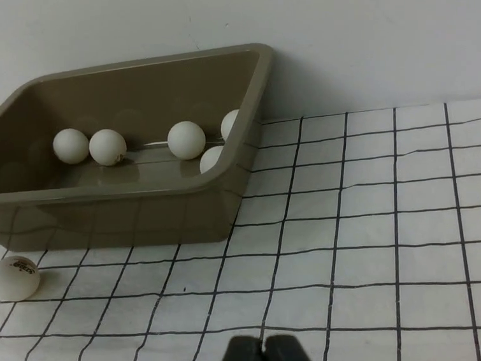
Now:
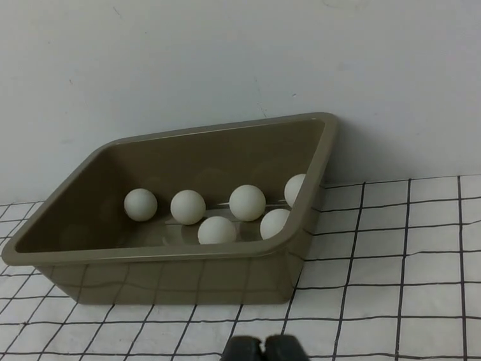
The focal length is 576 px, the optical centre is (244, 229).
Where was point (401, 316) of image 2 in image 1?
[337, 247]
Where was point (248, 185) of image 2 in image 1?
[187, 122]
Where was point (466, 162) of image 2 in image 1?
[402, 93]
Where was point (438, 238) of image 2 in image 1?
[373, 170]
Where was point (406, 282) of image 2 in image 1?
[342, 215]
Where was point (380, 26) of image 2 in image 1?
out of view
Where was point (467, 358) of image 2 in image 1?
[399, 284]
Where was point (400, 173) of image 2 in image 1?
[336, 106]
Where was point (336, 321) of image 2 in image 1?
[274, 256]
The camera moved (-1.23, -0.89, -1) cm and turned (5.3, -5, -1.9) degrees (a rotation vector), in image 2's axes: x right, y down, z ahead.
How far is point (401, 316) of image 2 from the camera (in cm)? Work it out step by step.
Same point in image 1: (337, 247)
Lens distortion: small
With the camera's turn undone = (337, 247) rotated by (-5.3, 5, 1.9) degrees = (389, 306)
Shift in x = 389 − 401 = -12 px
Pixels from centre = 389 − 244 = 145 px
Depth = (focal length × move right − pixels from centre × move ahead) / shift = (576 × (-1.23) − 145 × (-1)) / (-12) = (-708.48 − (-145)) / (-12) = -563.48 / (-12) = 47.0 cm
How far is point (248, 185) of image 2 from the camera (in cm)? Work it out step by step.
Same point in image 1: (187, 122)
Lens distortion: small
With the camera's turn undone = (187, 122) rotated by (-5.3, 5, 1.9) degrees = (241, 176)
Shift in y = 176 − 185 = -9 px, too small to triangulate
Depth ≈ 62.8 cm
